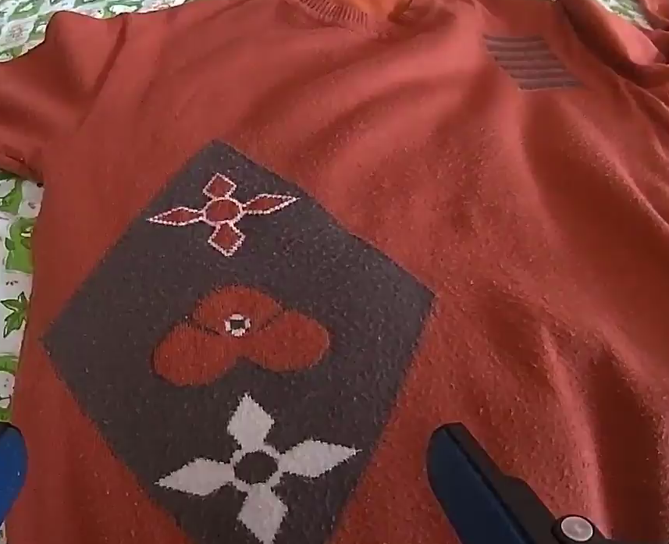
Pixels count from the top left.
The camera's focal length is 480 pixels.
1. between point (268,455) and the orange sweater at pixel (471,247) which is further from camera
the orange sweater at pixel (471,247)
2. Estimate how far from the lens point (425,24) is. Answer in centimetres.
38.6 centimetres
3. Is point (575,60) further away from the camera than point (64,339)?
yes
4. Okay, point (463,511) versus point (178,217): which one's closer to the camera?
point (463,511)
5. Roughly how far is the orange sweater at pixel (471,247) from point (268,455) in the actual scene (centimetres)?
14.5 centimetres
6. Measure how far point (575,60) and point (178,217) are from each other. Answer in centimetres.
38.8 centimetres
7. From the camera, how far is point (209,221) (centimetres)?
23.6 centimetres
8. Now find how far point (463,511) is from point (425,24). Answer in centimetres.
40.2 centimetres
